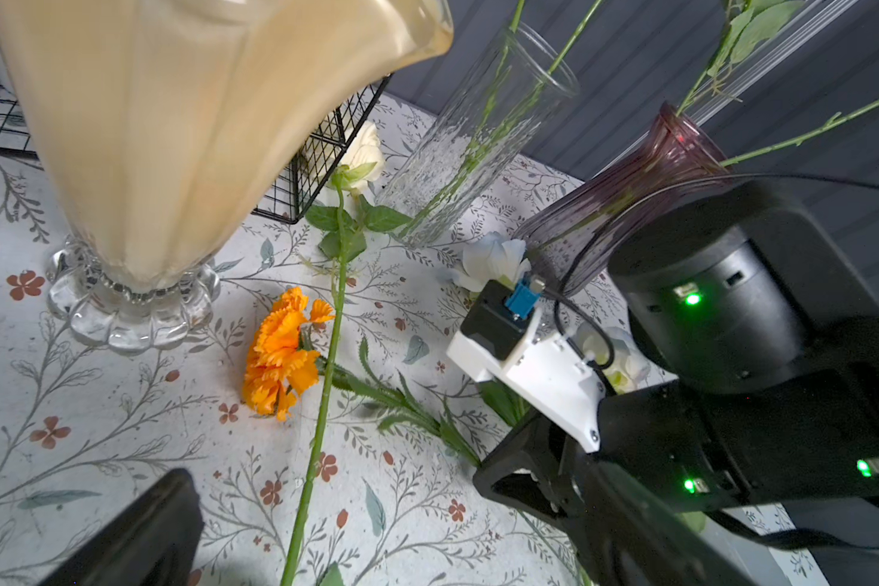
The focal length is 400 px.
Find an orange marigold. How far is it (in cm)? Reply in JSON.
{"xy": [278, 367], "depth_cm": 23.7}
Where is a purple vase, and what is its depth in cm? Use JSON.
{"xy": [677, 152], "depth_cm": 37.2}
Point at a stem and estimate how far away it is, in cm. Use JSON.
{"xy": [342, 260], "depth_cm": 34.2}
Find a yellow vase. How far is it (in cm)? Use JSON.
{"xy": [179, 68], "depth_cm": 9.5}
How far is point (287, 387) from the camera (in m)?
0.25
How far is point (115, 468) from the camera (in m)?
0.20
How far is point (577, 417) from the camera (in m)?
0.22
